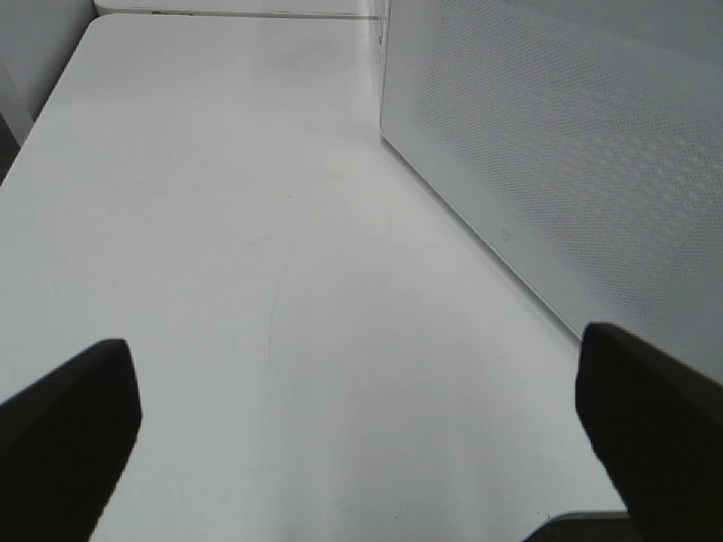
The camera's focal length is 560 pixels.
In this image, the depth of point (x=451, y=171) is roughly 45.3 centimeters.
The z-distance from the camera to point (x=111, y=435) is 10.9 centimeters.
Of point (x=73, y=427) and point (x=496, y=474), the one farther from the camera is point (x=496, y=474).
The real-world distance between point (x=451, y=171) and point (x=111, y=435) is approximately 37.8 centimeters.
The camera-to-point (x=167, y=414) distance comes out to 35.1 centimeters.
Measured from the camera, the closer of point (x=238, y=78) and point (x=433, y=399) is point (x=433, y=399).
